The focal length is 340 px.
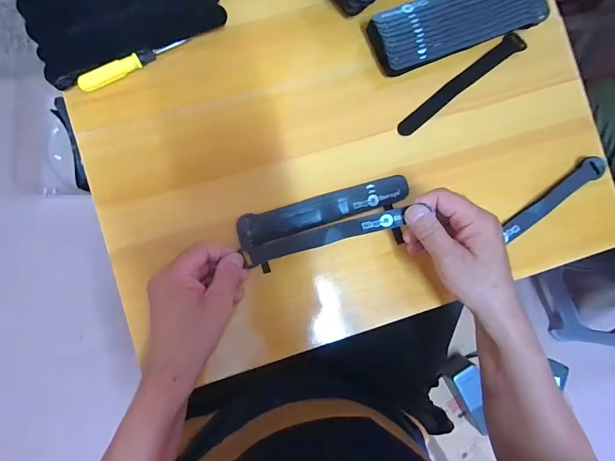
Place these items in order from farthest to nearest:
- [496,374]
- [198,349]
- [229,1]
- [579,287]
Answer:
[579,287], [229,1], [496,374], [198,349]

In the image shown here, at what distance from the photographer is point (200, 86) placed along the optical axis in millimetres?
374

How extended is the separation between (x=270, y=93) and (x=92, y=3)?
208 millimetres

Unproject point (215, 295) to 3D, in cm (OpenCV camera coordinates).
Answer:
(-8.4, 5.9, 30.5)

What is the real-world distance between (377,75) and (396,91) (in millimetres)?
30

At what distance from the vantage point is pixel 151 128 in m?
0.37

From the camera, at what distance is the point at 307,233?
0.37 meters

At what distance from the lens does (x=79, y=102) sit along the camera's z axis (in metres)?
0.35

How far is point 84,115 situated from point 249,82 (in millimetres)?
181

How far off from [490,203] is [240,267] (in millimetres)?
317

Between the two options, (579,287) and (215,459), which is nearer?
(215,459)

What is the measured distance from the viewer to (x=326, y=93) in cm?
39.8

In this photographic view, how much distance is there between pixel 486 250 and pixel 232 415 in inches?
16.59

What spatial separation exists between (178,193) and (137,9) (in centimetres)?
21.0

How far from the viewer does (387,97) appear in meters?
0.40

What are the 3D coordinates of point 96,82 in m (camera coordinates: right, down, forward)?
(-0.225, -0.157, 0.352)

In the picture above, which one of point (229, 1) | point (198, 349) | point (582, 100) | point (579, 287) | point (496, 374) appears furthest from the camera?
point (579, 287)

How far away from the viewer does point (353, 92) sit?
40.0 centimetres

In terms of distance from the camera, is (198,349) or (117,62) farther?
(117,62)

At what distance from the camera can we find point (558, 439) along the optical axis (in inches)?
12.17

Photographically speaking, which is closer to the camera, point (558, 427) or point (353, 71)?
point (558, 427)

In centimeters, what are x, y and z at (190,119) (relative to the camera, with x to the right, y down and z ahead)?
(-13.3, -12.7, 37.9)

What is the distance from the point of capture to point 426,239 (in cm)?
31.3
